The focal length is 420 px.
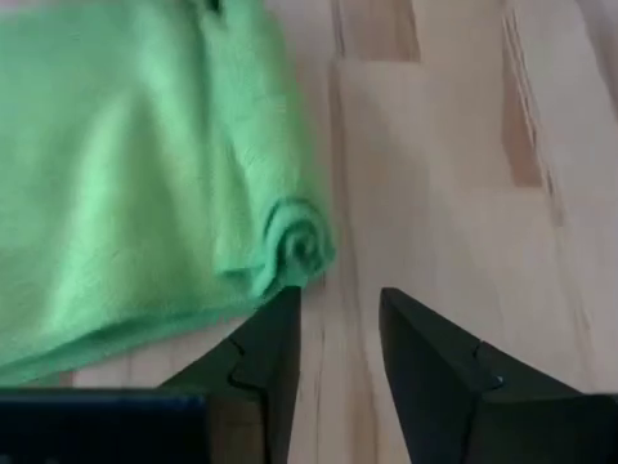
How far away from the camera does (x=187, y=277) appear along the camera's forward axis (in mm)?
133

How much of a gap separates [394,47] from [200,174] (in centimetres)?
9.5

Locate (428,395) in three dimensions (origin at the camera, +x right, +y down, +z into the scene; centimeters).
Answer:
(2.1, 2.9, 7.4)

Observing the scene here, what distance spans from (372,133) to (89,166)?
0.101 meters

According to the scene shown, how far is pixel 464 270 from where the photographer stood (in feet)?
0.462

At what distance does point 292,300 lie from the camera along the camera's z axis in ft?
0.311

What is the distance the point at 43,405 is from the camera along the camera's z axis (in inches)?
1.33

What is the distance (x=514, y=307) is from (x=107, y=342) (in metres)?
0.130

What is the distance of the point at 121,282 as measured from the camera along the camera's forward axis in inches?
4.98

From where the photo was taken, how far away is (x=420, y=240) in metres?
0.143

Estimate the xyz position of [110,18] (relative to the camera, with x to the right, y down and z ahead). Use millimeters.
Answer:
(-77, -83, 161)

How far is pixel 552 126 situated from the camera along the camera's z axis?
163mm

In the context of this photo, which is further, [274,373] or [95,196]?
[95,196]

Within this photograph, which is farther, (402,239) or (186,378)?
(402,239)

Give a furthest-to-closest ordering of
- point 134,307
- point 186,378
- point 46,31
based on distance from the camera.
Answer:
1. point 46,31
2. point 134,307
3. point 186,378

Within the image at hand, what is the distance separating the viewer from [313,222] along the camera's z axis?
0.423 feet

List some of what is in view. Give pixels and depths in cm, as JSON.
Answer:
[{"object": "small coil", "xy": [300, 245], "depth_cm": 13.1}]

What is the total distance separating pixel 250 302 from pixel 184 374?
0.072 m
